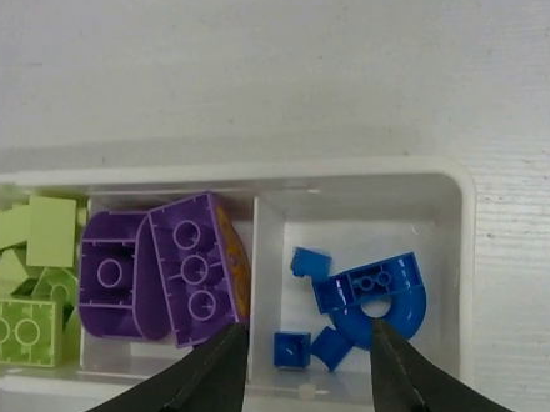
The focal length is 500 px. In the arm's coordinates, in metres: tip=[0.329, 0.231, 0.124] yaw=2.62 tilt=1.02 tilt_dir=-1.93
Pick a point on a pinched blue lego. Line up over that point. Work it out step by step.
Pinched blue lego: at (356, 286)
Where the gripper would land: (358, 330)
Gap right in the picture ≈ 0.000 m
Gap up in the picture ≈ 0.020 m
Picture right, in the arm's axes = (cos(yaw), sin(yaw)) = (cos(2.62), sin(2.62)) = (-0.867, 0.498)
Picture up, in the arm's axes = (-sin(yaw), cos(yaw)) = (-0.498, -0.867)
Move = gap right · picture right + gap up · picture up = 0.000 · (-0.867, 0.498) + 0.020 · (-0.498, -0.867) = (-0.010, -0.017) m
Target = tip + move = (0.329, 0.231) + (-0.010, -0.017) = (0.319, 0.214) m
Length of the move = √((-0.010)² + (-0.017)²) = 0.01972 m
Lined up already (within 0.02 m)? 0.01972 < 0.02, so yes
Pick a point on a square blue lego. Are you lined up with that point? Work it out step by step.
Square blue lego: at (293, 346)
Where the gripper would land: (358, 330)
Gap right in the picture ≈ -0.033 m
Gap up in the picture ≈ -0.007 m
Picture right, in the arm's axes = (cos(yaw), sin(yaw)) = (cos(2.62), sin(2.62)) = (-0.867, 0.498)
Picture up, in the arm's axes = (-sin(yaw), cos(yaw)) = (-0.498, -0.867)
Move = gap right · picture right + gap up · picture up = -0.033 · (-0.867, 0.498) + (-0.007) · (-0.498, -0.867) = (0.032, -0.010) m
Target = tip + move = (0.329, 0.231) + (0.032, -0.010) = (0.361, 0.221) m
Length of the move = √(0.032² + (-0.010)²) = 0.034 m
Lined up (within 0.02 m)? 0.034 ≥ 0.02, so no
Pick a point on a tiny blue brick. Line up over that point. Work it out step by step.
Tiny blue brick: at (310, 264)
Where the gripper would land: (358, 330)
Gap right in the picture ≈ -0.024 m
Gap up in the picture ≈ 0.032 m
Picture right, in the arm's axes = (cos(yaw), sin(yaw)) = (cos(2.62), sin(2.62)) = (-0.867, 0.498)
Picture up, in the arm's axes = (-sin(yaw), cos(yaw)) = (-0.498, -0.867)
Move = gap right · picture right + gap up · picture up = -0.024 · (-0.867, 0.498) + 0.032 · (-0.498, -0.867) = (0.005, -0.040) m
Target = tip + move = (0.329, 0.231) + (0.005, -0.040) = (0.334, 0.191) m
Length of the move = √(0.005² + (-0.040)²) = 0.040 m
Lined up already (within 0.02 m)? 0.040 ≥ 0.02, so no
